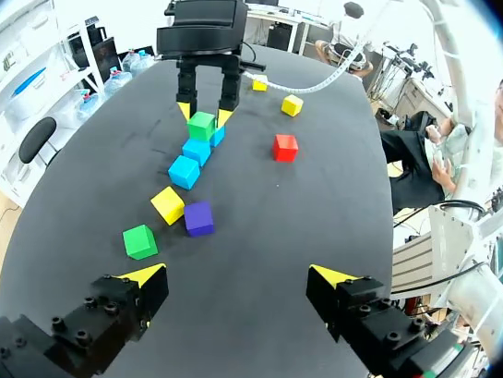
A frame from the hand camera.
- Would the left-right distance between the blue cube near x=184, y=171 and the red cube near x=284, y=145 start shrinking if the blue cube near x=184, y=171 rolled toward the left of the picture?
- no
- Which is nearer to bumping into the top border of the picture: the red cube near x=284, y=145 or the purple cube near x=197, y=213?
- the red cube
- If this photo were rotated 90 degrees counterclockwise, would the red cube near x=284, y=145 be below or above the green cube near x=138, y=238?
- above
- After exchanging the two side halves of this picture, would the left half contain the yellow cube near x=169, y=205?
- no
